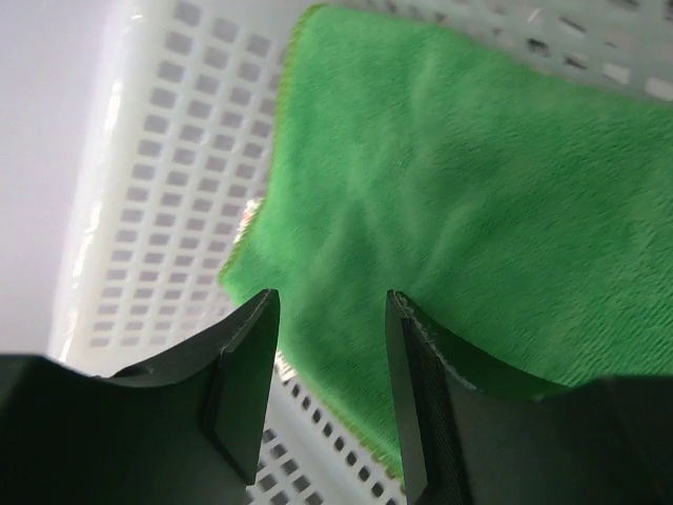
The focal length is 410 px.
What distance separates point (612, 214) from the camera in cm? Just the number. 9.9
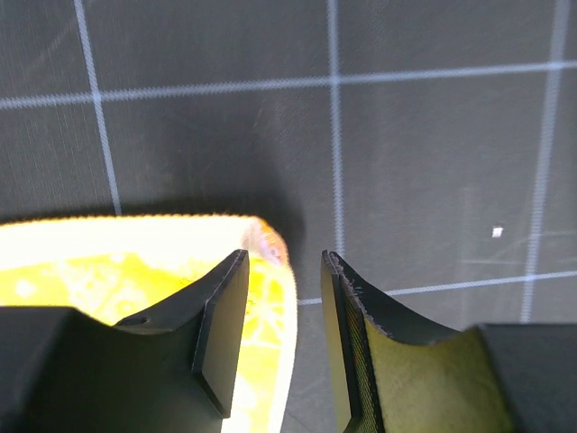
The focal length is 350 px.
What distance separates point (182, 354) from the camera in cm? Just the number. 5.6
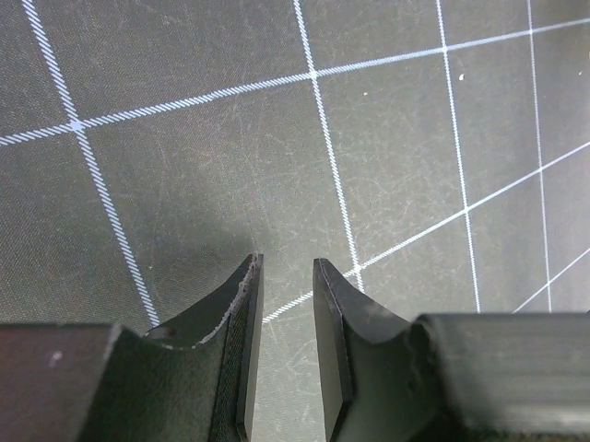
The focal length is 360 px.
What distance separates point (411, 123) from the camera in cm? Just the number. 22.0
